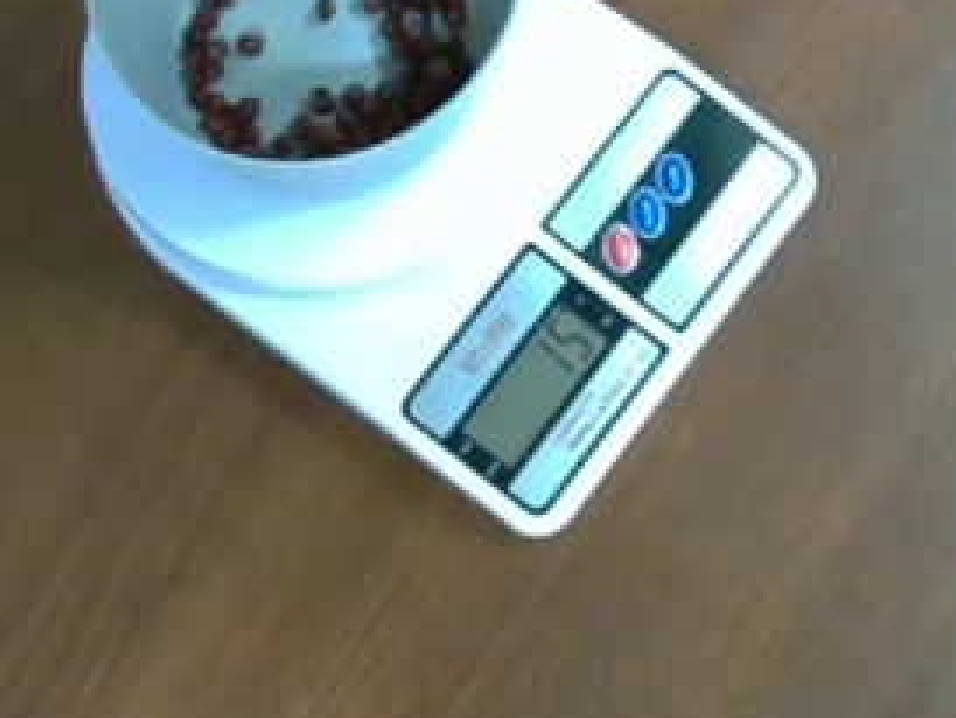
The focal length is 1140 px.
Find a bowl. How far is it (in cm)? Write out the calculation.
Pixel: (295, 64)
Endpoints: (103, 47), (499, 47)
Size in pixels = 499 − 103 = 396 px
Actual size ≈ 11.3 cm
Distance = focal length × actual size / size in pixels = 1140 × 11.3 / 396 = 32.5 cm
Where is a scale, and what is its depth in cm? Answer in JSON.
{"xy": [499, 299], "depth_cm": 35.5}
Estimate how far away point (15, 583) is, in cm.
37.3
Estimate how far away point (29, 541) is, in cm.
37.5
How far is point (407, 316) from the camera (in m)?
0.35
